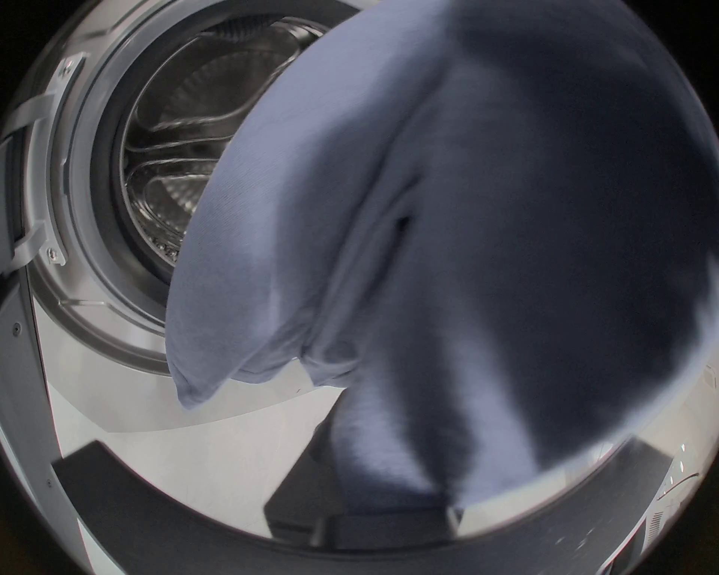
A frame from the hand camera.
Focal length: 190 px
<question>Need depth of point (264, 429) from the camera.
(A) 21.5 cm (B) 34.6 cm</question>
<answer>B</answer>
<question>Is point (217, 423) nearer the camera than point (296, 453) is?
(A) No (B) Yes</question>
<answer>B</answer>
<question>Work out how far point (224, 403) is from the camera's viewpoint.
(A) 26.4 cm (B) 12.2 cm (C) 57.6 cm (D) 5.6 cm</question>
<answer>A</answer>
<question>Give me the depth of point (277, 436).
(A) 117.8 cm (B) 19.1 cm (C) 35.0 cm (D) 64.2 cm</question>
<answer>C</answer>
